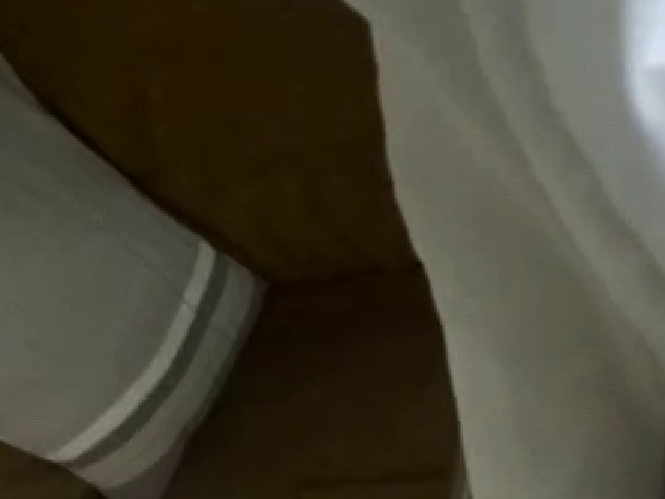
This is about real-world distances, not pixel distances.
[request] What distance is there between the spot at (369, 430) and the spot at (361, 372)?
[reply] About 66 mm.
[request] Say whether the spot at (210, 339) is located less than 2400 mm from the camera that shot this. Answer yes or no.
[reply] Yes.
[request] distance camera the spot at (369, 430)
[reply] About 1150 mm.
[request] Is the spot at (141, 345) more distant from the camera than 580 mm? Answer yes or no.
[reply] Yes.
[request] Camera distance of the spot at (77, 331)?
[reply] About 1075 mm.
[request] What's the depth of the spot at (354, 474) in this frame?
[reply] About 1141 mm.
